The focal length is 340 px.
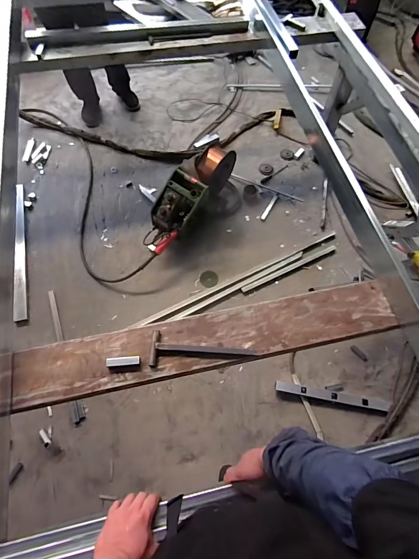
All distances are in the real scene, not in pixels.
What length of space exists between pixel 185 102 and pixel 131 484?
209.6 centimetres

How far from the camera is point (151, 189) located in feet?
6.281

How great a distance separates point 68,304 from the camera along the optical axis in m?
1.591

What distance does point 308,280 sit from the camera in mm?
1711

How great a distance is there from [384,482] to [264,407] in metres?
1.099

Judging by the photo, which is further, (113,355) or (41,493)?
(41,493)

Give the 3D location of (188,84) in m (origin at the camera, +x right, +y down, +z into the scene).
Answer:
(-0.140, -1.311, 2.272)

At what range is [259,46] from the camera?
1442mm

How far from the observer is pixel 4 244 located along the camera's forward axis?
3.005 feet

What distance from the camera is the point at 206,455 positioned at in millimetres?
1340

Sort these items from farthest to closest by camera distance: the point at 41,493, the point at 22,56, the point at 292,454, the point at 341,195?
the point at 22,56 > the point at 41,493 > the point at 341,195 > the point at 292,454

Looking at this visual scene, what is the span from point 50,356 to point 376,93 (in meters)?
1.598

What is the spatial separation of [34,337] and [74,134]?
125.0 centimetres

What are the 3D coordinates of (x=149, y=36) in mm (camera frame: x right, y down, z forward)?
(-259, -1051, 1458)

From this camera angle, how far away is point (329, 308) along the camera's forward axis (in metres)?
0.939

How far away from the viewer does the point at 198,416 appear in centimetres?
139.3

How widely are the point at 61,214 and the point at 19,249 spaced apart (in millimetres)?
291

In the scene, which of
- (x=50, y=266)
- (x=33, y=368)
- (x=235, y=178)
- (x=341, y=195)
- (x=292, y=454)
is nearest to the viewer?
(x=292, y=454)

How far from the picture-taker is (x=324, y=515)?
0.448 meters

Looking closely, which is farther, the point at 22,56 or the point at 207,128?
the point at 207,128

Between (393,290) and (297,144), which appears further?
(297,144)

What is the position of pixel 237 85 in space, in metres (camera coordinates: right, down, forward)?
(0.186, -1.298, 2.262)

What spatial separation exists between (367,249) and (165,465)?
3.623 ft
